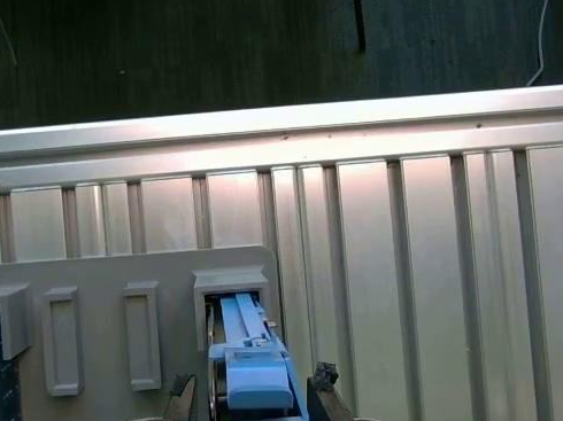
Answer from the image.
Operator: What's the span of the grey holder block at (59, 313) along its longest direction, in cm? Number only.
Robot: 6.0
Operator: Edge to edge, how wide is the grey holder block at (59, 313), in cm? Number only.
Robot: 2.1
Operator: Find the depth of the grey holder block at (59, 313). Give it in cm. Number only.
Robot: 25.6
